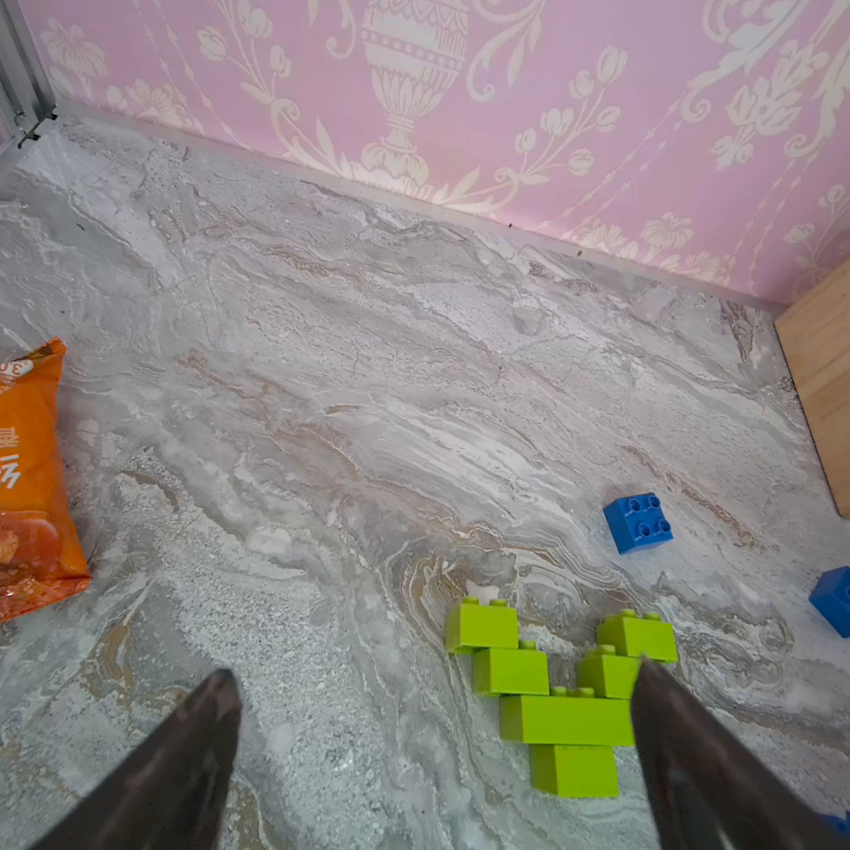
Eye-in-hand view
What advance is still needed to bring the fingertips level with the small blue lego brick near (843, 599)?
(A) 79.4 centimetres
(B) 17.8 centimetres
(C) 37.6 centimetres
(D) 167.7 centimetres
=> B
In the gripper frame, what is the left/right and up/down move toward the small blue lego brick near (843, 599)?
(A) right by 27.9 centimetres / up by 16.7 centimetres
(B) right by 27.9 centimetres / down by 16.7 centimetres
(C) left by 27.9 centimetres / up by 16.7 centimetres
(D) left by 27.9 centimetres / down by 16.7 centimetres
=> B
